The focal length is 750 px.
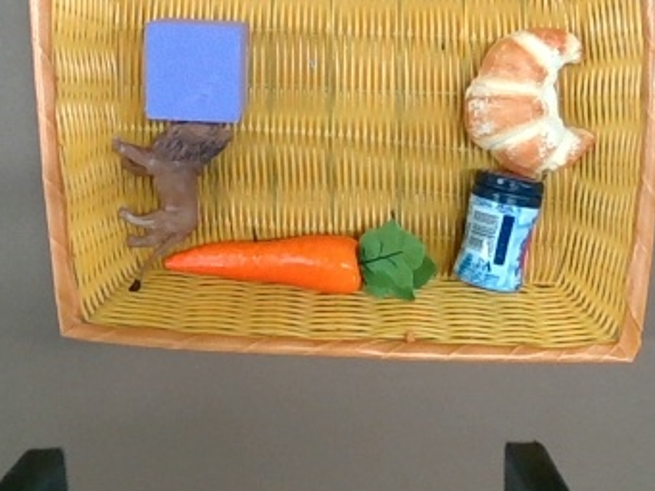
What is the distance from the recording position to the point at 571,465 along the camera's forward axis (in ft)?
1.939

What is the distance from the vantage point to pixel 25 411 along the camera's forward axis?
1.958 ft

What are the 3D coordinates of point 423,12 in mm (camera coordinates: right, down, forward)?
(67, -162, 504)

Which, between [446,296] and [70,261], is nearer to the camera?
[70,261]

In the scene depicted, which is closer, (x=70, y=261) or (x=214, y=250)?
(x=70, y=261)

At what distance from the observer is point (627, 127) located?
481mm

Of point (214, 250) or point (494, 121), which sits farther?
point (214, 250)

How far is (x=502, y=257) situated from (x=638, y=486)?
0.774ft

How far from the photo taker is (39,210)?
1.827 ft

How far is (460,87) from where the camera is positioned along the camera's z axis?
0.517m

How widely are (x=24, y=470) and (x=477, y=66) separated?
43.9 cm

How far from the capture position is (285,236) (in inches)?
21.49

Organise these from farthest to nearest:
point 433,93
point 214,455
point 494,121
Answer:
point 214,455
point 433,93
point 494,121

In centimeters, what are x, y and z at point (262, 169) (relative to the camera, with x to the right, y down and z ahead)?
(-4.7, -5.6, 53.8)

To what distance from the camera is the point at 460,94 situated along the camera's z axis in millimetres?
519

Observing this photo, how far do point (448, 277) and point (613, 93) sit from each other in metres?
0.174

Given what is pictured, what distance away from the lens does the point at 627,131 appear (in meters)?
0.481

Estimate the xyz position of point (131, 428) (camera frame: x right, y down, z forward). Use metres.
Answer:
(-0.153, 0.143, 0.597)

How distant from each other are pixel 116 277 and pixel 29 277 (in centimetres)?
8.1

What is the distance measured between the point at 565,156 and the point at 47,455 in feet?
1.378

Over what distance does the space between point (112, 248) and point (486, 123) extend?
276 millimetres

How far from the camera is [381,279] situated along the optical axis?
20.60 inches

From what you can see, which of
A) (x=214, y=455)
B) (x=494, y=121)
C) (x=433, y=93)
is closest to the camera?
(x=494, y=121)
